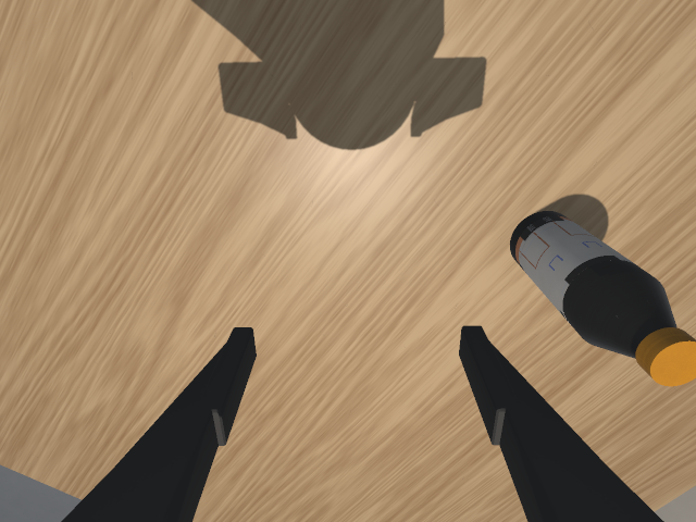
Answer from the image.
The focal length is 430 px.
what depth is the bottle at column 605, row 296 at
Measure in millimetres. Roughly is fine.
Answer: 264 mm.
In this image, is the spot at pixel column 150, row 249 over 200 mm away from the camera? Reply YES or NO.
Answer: YES.
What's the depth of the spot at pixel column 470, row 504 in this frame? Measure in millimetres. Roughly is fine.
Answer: 540 mm.
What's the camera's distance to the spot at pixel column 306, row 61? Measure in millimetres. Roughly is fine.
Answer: 331 mm.
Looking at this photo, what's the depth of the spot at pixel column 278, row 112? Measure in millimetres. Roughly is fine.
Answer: 347 mm.
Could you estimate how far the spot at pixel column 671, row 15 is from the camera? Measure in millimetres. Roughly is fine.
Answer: 318 mm.
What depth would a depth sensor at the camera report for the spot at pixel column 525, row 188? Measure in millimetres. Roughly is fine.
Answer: 372 mm.
